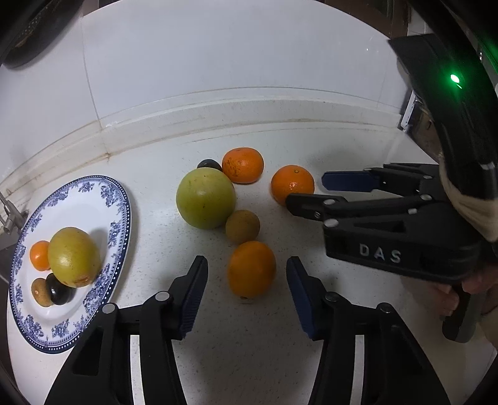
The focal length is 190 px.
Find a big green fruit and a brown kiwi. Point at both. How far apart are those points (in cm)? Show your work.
Big green fruit: pixel (205, 197), depth ≈ 13.5 cm
Brown kiwi: pixel (242, 226), depth ≈ 13.9 cm
Difference in the image plane ≈ 3.4 cm
Depth difference = 13.9 - 13.5 = 0.4 cm
Distance = √(difference in the image plane² + depth difference²) = √(3.4² + 0.4²) = 3.4 cm
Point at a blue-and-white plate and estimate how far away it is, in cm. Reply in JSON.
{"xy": [118, 199], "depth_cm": 16.4}
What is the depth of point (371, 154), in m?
0.27
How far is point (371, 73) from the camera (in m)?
0.27
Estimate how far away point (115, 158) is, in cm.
23.6
